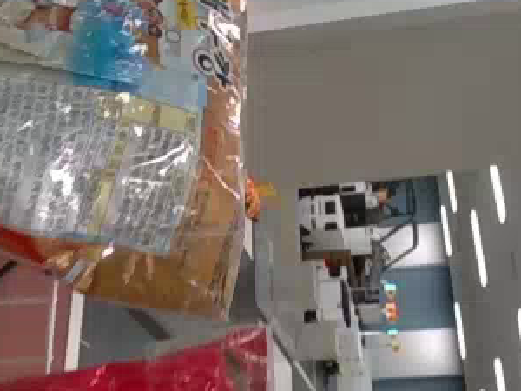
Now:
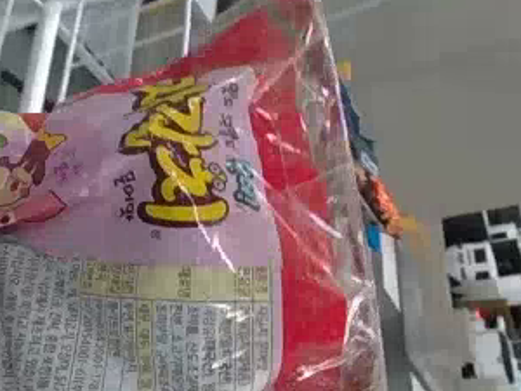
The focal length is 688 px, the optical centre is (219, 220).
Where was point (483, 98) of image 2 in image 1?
[346, 83]
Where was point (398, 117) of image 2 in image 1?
[265, 93]
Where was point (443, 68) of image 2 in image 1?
[312, 52]
